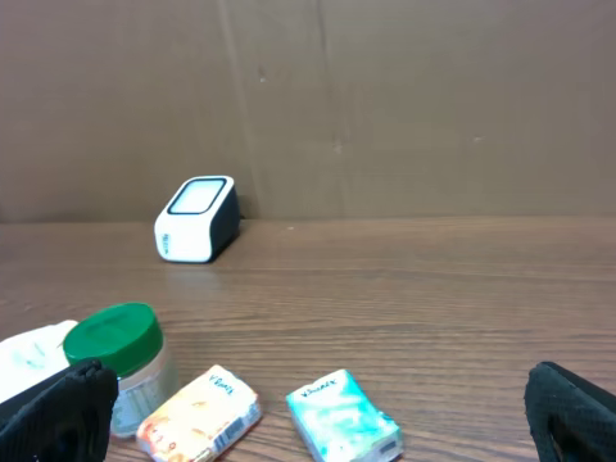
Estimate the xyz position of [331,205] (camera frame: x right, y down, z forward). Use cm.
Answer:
(3.9, -4.0, 66.4)

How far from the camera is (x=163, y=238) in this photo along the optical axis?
0.59m

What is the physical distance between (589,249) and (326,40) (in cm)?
42.4

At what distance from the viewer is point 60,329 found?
1.444 feet

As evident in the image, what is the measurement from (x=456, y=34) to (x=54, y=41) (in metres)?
0.64

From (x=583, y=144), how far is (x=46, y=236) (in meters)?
0.89

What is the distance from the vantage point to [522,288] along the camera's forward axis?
42.4cm

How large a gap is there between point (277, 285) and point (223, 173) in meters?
0.27

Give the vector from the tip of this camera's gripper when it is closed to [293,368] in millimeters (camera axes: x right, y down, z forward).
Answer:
(-17, 88, 276)

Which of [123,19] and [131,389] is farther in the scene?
[123,19]

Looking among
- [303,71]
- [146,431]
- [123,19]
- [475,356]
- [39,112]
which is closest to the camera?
[146,431]

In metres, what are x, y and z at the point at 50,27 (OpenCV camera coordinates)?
(-0.418, -0.331, 0.691)

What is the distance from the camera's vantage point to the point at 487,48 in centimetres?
50.3

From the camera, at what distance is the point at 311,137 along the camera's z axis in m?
0.63

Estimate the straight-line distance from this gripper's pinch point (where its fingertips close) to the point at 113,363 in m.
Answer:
0.25

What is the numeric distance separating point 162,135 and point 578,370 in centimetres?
66.0

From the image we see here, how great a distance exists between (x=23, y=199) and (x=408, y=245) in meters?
0.81

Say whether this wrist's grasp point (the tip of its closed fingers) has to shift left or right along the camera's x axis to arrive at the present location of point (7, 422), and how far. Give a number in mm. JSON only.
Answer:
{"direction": "left", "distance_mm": 52}

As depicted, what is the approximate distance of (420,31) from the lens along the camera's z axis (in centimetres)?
51.9

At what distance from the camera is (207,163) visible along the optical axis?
70.4 cm

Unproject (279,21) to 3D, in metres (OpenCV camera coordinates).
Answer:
(-0.039, -0.287, 0.568)

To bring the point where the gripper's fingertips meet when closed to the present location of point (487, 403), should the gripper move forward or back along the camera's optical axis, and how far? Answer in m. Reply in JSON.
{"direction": "forward", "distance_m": 0.209}

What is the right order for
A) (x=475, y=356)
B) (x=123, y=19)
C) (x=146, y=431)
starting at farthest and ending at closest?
1. (x=123, y=19)
2. (x=475, y=356)
3. (x=146, y=431)

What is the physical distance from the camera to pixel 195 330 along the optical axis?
44.6 centimetres

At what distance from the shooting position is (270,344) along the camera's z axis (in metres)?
0.41

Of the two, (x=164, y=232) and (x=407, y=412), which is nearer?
(x=407, y=412)
